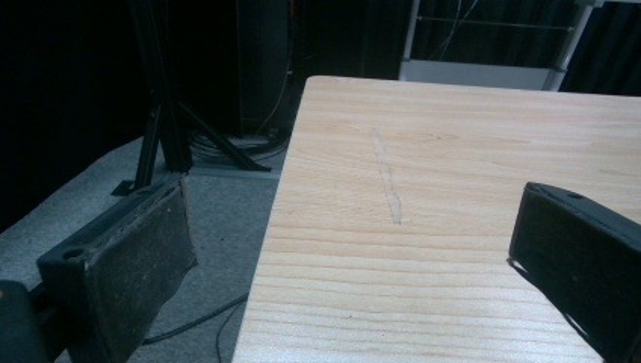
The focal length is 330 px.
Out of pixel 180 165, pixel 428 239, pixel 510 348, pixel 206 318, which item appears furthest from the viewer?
pixel 180 165

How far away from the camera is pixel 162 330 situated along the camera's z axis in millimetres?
832

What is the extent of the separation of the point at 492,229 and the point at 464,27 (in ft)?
4.288

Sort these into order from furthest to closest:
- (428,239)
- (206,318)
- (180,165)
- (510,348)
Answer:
(180,165)
(206,318)
(428,239)
(510,348)

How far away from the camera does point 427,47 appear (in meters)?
1.336

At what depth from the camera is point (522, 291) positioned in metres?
0.195

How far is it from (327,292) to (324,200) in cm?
8.6

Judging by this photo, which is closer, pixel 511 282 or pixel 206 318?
pixel 511 282

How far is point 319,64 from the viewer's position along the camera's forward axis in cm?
145.8

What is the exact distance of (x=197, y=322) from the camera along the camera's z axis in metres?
0.851

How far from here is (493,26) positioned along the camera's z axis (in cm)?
126.5

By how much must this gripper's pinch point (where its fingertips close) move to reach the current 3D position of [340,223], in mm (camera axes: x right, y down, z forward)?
(6, 23, 133)

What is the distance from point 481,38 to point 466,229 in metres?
1.330

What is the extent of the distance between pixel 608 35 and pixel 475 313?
5.256 feet

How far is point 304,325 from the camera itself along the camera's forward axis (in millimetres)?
181

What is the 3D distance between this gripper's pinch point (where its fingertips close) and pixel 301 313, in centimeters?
10.2

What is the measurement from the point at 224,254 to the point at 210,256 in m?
0.042

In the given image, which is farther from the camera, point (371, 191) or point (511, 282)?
point (371, 191)

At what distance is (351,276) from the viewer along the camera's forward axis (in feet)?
0.681

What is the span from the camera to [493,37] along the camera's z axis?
1.287 meters

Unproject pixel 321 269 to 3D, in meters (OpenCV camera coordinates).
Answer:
(0.000, 0.057, 0.211)

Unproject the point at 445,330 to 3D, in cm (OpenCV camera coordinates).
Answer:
(6.8, 8.1, 17.8)

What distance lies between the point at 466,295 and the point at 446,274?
1.7 cm

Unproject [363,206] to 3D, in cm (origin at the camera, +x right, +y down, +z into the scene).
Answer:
(3.4, 2.0, 26.1)

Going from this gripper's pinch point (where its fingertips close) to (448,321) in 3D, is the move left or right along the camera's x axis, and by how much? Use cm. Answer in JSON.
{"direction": "right", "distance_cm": 6.1}

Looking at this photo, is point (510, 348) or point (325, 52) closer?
point (510, 348)

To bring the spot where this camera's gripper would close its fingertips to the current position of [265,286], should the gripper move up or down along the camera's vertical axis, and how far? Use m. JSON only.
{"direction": "down", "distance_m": 0.057}
